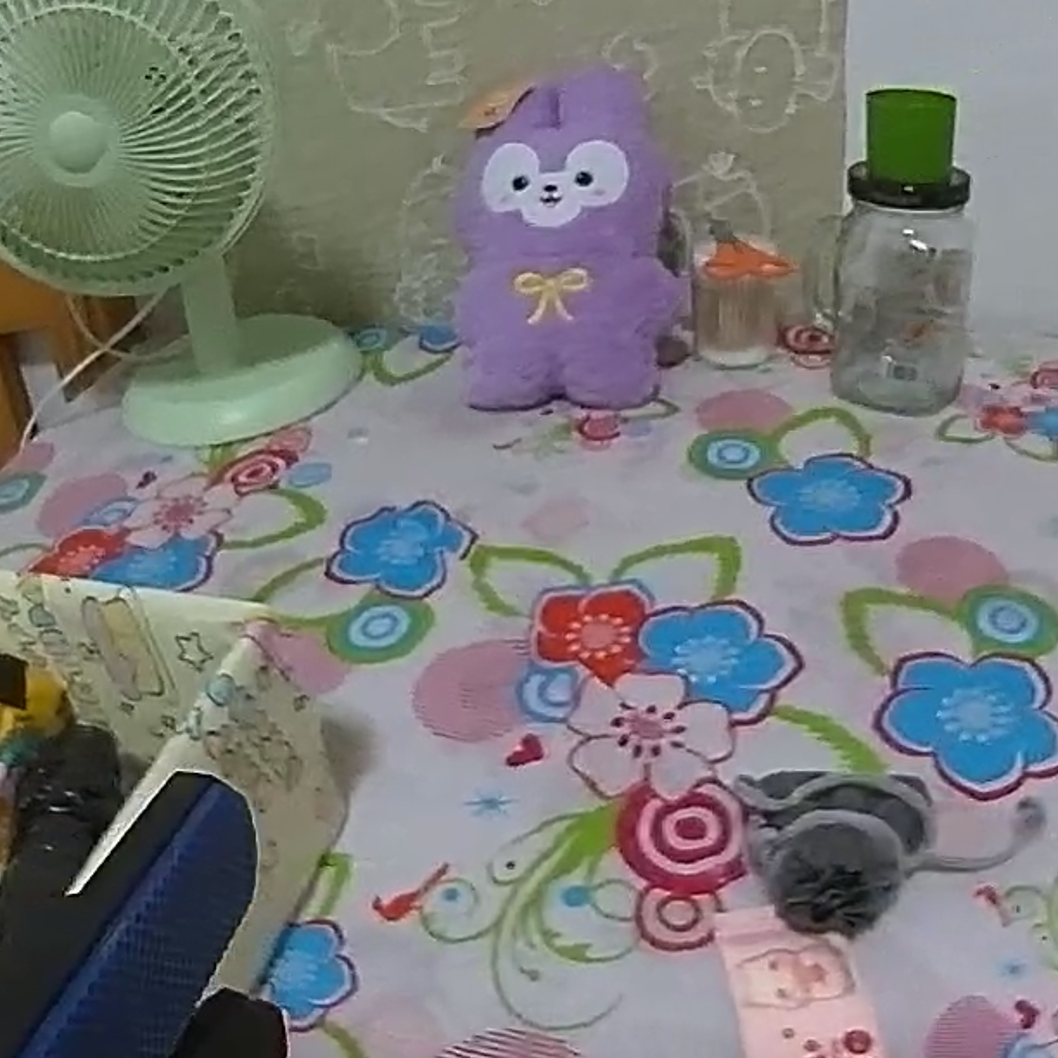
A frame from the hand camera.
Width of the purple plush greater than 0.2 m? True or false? False
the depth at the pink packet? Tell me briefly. 0.277 m from the camera.
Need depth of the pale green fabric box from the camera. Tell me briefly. The depth is 0.298 m.
